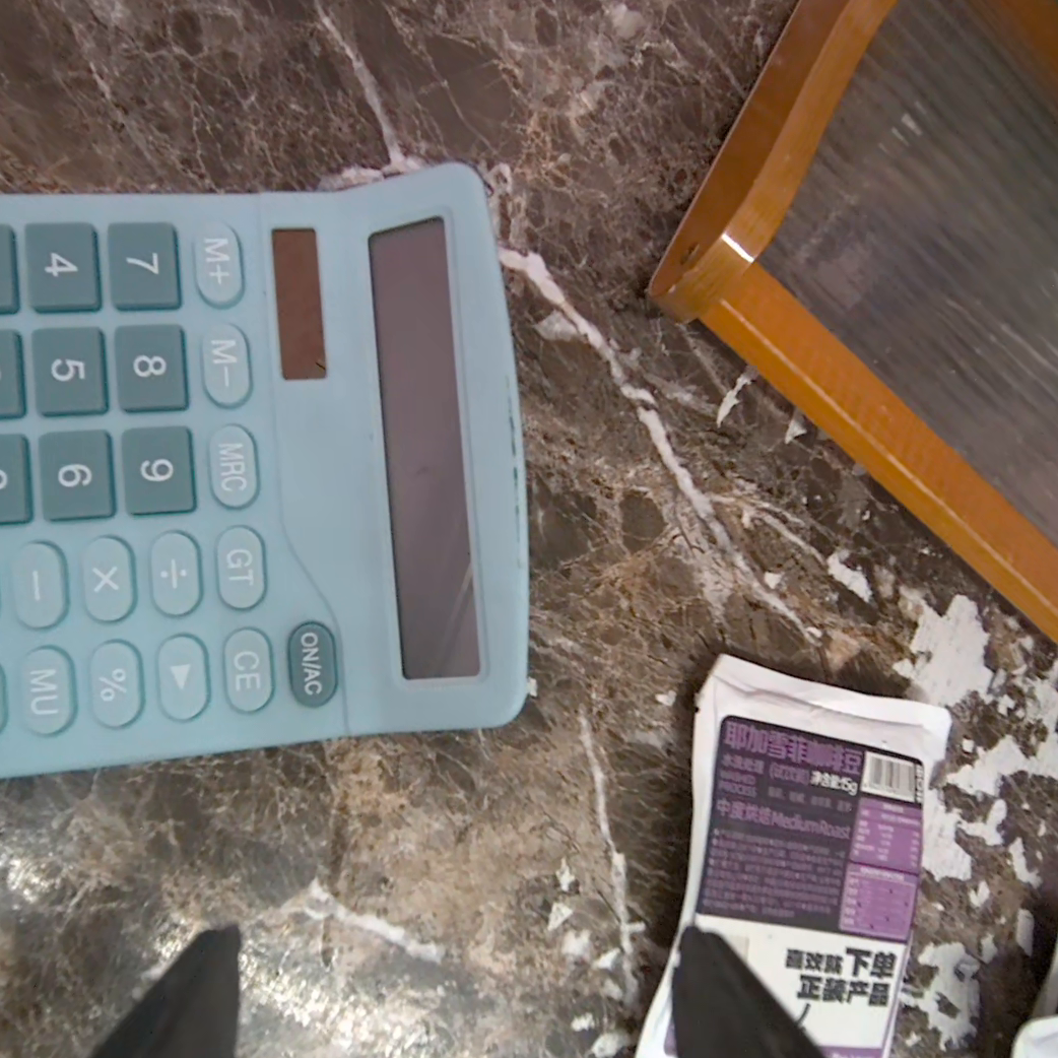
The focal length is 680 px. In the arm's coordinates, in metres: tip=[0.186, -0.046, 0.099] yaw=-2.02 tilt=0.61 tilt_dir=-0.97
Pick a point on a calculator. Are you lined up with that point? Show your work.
Calculator: pixel (160, 471)
Spot straight below the gripper: (346, 806)
Offset right in the image ≈ -0.045 m
Offset up in the image ≈ 0.076 m
Image right, in the arm's axes = (cos(yaw), sin(yaw)) = (cos(-2.02), sin(-2.02)) = (-0.434, -0.901)
Image up, in the arm's axes = (-sin(yaw), cos(yaw)) = (0.901, -0.434)
Move = offset right × image right + offset up × image up = -0.045 × (-0.434, -0.901) + 0.076 × (0.901, -0.434) = (0.088, 0.008) m
Target = tip + move = (0.186, -0.046) + (0.088, 0.008) = (0.274, -0.038) m
Length of the move = √(0.088² + 0.008²) = 0.088 m
Lined up (within 0.02 m)? 0.088 ≥ 0.02, so no
